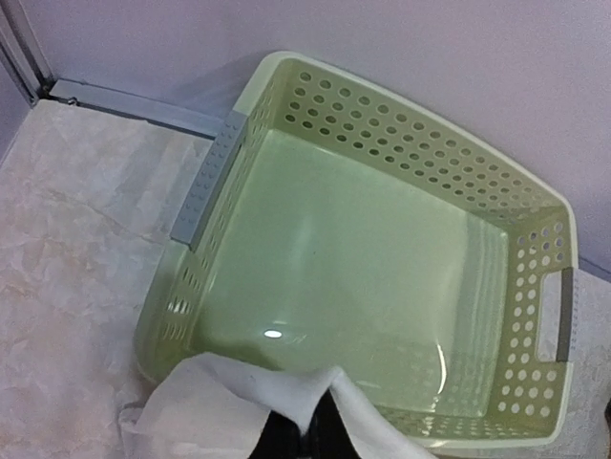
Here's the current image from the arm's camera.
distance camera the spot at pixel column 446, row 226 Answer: Approx. 27.9 cm
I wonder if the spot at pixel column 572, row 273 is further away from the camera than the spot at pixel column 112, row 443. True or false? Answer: True
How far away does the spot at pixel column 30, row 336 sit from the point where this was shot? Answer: Approx. 17.0 cm
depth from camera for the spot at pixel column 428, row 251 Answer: Approx. 26.7 cm
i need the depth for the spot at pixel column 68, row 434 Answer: Approx. 15.6 cm
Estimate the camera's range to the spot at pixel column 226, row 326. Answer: Approx. 21.2 cm
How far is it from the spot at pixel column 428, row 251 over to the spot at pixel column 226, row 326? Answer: Approx. 17.6 cm
